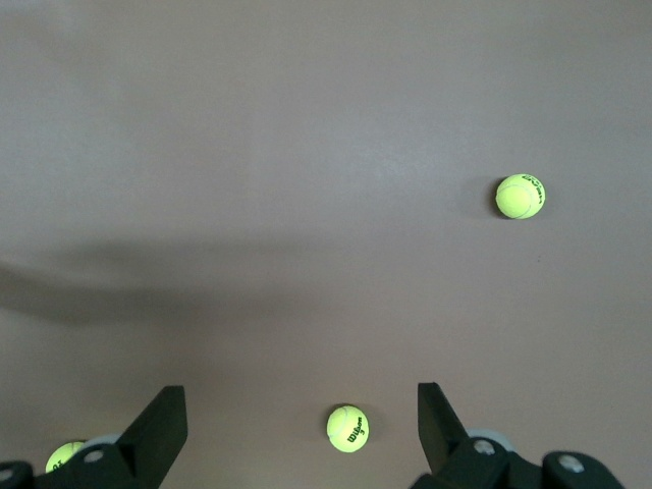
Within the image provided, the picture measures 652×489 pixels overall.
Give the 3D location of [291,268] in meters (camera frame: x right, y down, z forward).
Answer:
(-0.058, 0.036, 0.629)

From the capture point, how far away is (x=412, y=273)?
2.066 feet

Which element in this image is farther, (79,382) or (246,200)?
(79,382)

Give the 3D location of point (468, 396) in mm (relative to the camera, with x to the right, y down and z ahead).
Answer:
(235, 254, 660)

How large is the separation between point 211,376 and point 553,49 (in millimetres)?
739

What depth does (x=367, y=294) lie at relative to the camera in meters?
0.635

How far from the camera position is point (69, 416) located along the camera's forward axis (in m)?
0.669

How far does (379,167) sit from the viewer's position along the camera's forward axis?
1.988 feet

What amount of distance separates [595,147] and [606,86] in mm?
90

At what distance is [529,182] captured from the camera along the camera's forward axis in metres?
0.556

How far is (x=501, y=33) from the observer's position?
1.890 ft

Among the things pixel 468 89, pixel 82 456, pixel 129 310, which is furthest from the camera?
pixel 129 310

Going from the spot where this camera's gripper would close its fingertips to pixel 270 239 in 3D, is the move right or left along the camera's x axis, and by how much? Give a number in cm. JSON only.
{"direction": "left", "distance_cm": 8.0}

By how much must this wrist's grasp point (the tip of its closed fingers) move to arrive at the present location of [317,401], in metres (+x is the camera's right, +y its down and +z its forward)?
(-0.008, 0.203, 0.499)

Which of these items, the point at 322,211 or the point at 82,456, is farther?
the point at 322,211

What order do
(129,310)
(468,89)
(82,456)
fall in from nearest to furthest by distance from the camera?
(82,456), (468,89), (129,310)

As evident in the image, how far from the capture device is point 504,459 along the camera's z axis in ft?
0.327

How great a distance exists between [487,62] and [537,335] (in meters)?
0.438

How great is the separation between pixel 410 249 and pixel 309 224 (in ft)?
0.537

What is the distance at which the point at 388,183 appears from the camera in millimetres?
610

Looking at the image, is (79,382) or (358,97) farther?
(79,382)

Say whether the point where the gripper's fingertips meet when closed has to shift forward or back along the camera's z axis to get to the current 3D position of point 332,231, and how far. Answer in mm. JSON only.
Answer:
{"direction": "forward", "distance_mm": 457}

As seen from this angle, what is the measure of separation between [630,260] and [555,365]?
0.206 meters

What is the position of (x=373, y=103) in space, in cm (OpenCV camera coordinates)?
(6.8, -21.5, 59.2)

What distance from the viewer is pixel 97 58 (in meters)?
0.584

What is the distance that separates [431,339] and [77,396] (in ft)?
1.981

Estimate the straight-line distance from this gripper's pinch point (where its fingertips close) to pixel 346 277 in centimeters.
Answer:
46.9
